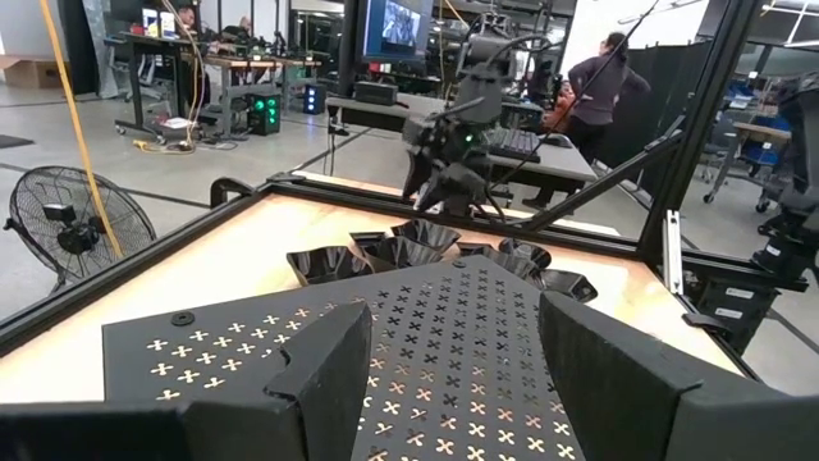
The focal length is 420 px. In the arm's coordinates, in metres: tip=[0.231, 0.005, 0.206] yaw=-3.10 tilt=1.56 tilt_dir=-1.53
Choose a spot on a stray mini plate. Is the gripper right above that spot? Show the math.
Stray mini plate: at (325, 264)
Going straight down, the gripper lands: below the image
Gap right in the image: about -0.096 m
Gap up in the image: about 0.390 m
Image right, in the arm's axes = (cos(yaw), sin(yaw)) = (cos(-3.10), sin(-3.10)) = (-0.999, -0.042)
Image up, in the arm's axes = (-sin(yaw), cos(yaw)) = (0.042, -0.999)
Move = gap right * image right + gap up * image up = -0.096 * (-0.999, -0.042) + 0.390 * (0.042, -0.999) = (0.112, -0.386) m
New position = tip + move = (0.231, 0.005) + (0.112, -0.386) = (0.343, -0.381) m
Length of the move = sqrt(0.112^2 + (-0.386)^2) = 0.402 m
Lined up (within 0.02 m)? 0.402 >= 0.02, so no
